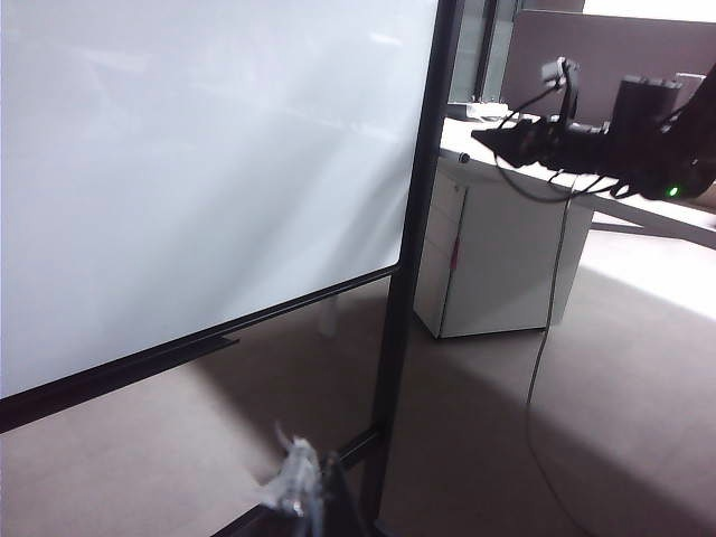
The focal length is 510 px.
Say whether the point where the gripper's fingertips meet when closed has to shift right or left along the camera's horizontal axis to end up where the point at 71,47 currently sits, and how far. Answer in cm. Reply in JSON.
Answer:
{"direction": "left", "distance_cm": 20.4}

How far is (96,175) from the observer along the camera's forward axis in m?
0.412

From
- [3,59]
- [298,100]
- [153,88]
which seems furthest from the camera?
[298,100]

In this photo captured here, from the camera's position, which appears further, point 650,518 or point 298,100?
point 650,518

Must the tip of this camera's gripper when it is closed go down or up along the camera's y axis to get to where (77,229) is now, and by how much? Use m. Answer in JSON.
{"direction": "up", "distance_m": 0.071}

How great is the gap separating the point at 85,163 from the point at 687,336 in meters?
2.255

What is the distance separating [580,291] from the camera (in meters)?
2.337

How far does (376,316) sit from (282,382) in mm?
564

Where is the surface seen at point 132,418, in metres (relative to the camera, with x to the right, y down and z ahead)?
(-0.651, 0.413, 1.415)

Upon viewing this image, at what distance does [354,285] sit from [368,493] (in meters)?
0.503

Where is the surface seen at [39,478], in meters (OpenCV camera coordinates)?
(-0.779, 0.495, 1.207)

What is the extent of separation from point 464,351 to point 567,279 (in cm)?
44.9

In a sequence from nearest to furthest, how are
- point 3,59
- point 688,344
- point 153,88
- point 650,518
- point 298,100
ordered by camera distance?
point 3,59, point 153,88, point 298,100, point 650,518, point 688,344

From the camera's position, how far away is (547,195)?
105.3 centimetres

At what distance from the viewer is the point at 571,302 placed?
2.217m

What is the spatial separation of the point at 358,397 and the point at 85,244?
1.262m

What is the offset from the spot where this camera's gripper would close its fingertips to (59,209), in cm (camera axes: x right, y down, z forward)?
(-23.3, -8.5, 30.7)

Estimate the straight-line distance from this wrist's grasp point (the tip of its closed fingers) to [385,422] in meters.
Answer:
0.892

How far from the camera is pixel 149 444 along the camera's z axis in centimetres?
133.5

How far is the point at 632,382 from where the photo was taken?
172.2 centimetres

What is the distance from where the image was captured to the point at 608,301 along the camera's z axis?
89.14 inches

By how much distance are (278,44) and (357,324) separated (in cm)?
155.7

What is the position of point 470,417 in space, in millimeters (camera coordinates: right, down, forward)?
(299, 430, 1479)

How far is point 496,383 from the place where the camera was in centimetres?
164.3

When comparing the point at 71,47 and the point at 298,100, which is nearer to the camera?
the point at 71,47

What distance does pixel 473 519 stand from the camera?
116.9 centimetres
